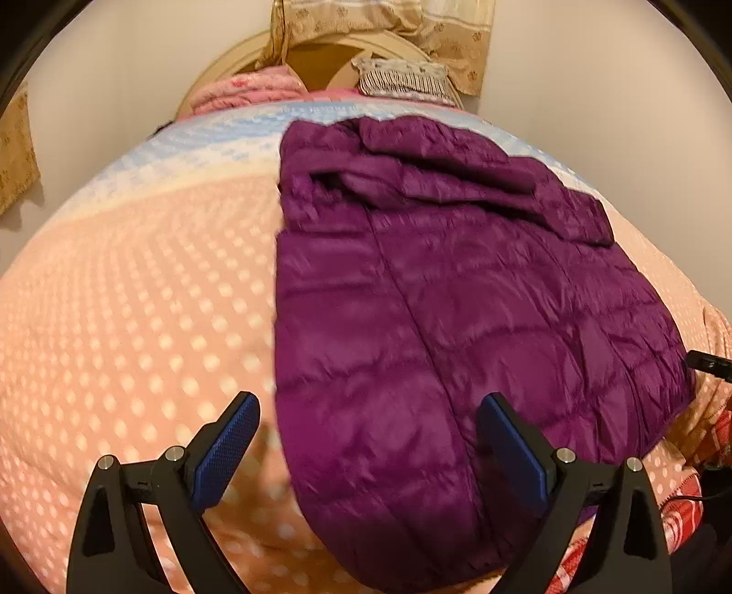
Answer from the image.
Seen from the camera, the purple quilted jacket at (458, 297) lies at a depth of 181 millimetres.
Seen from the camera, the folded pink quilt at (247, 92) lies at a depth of 906 millimetres.
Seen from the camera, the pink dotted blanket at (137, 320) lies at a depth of 156 millimetres.
